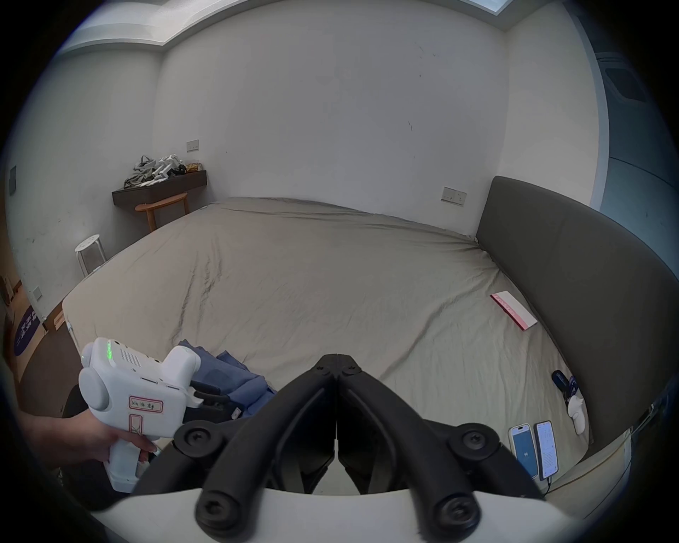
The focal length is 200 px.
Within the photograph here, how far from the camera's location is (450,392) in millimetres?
338

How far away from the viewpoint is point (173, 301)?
0.46 meters

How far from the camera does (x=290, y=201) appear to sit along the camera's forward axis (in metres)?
1.35

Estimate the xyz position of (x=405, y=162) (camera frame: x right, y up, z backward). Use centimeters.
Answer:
(42.8, 71.4, -113.6)

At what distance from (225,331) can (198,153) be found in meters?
1.78

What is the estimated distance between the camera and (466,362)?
15.85 inches

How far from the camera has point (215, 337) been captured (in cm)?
39.6

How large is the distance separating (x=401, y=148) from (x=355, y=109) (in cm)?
39.2

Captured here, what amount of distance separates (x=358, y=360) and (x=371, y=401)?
1.201 feet

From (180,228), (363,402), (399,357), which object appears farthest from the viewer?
(180,228)

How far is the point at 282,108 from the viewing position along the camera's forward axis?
105.6 cm

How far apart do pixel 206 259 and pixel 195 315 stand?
302mm

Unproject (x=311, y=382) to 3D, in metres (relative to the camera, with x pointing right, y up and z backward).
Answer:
(-0.012, -0.049, -0.079)

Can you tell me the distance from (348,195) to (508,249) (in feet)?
3.51

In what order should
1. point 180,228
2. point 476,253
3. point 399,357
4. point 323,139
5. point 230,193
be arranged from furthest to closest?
point 230,193 → point 323,139 → point 476,253 → point 180,228 → point 399,357

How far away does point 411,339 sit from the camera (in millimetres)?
461

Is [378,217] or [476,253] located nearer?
[476,253]

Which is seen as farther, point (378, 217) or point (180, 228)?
point (378, 217)

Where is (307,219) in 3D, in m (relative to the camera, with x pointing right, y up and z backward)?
(-0.180, 0.297, -1.103)

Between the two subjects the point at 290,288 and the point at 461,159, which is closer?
the point at 290,288

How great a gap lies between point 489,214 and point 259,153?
5.516 feet

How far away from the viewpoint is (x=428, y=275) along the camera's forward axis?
0.73 m

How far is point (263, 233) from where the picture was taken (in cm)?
88.8
